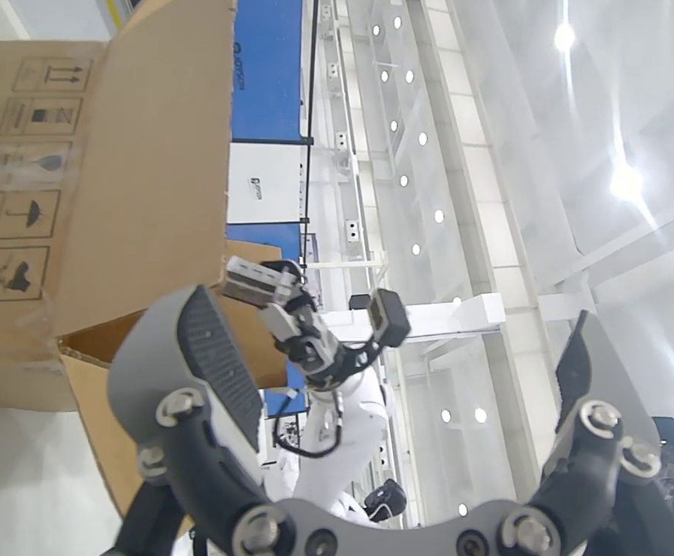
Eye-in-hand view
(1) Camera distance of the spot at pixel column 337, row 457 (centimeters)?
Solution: Close to 49.5 cm.
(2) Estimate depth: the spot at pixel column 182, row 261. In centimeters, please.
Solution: Estimated at 18.9 cm.
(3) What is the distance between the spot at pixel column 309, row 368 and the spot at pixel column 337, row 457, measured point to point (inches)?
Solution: Just about 6.6 in.
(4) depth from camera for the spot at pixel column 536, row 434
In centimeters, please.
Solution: It's 420.2 cm away.
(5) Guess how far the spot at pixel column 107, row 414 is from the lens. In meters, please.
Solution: Close to 0.224 m.
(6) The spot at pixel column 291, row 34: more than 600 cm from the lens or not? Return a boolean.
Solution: false
